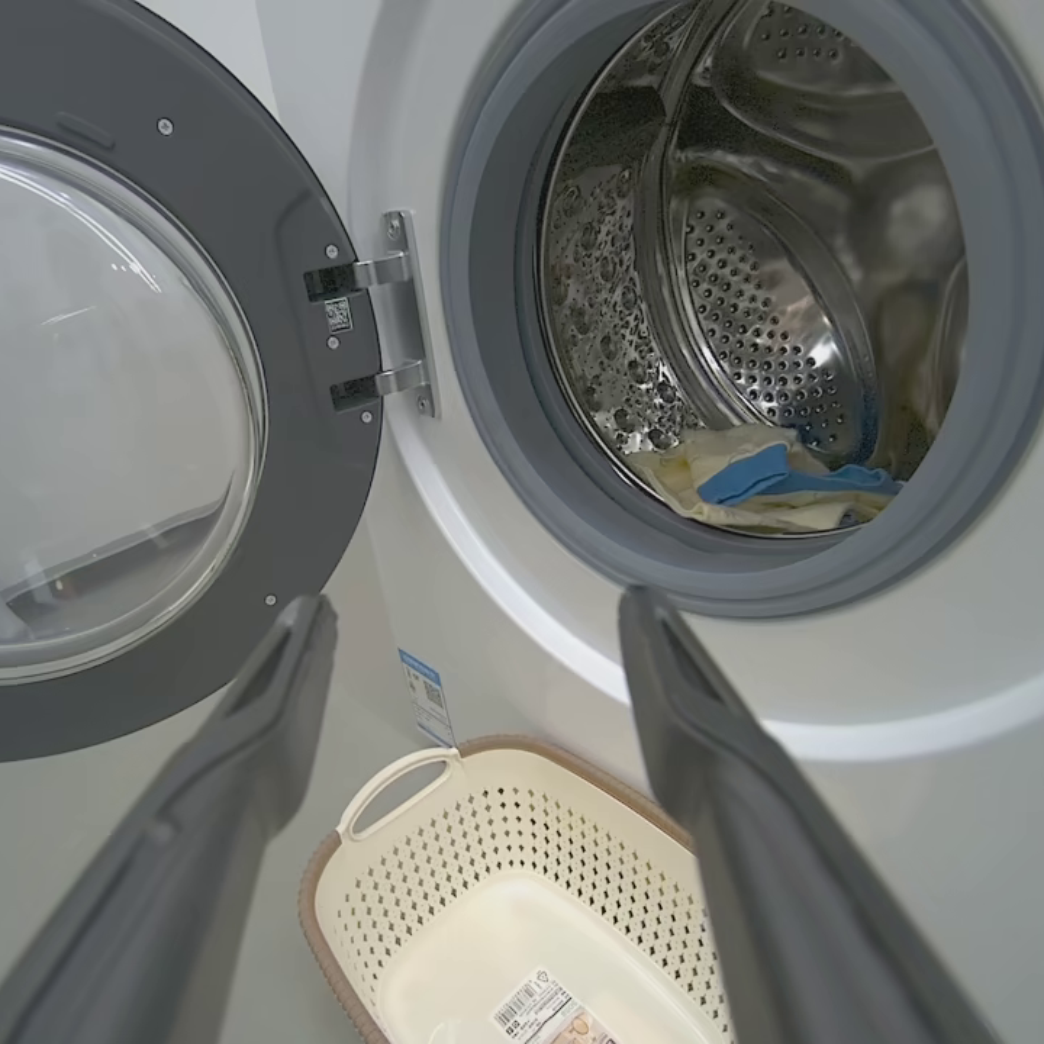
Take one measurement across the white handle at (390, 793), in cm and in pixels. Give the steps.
Actual size ≈ 10.1 cm
Opposite edges: (339, 833), (449, 748)
Size in the image = √((449 - 339)² + (833 - 748)²) = 139 px
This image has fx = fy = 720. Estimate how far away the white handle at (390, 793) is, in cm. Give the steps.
Distance = focal length × actual size / size in the image = 720 × 10.1 / 139 = 52.3 cm
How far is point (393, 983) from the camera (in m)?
0.54
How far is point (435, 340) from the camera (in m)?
0.48
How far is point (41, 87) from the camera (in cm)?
34.1
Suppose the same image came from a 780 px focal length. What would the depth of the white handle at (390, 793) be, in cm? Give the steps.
Distance = focal length × actual size / size in the image = 780 × 10.1 / 139 = 56.7 cm
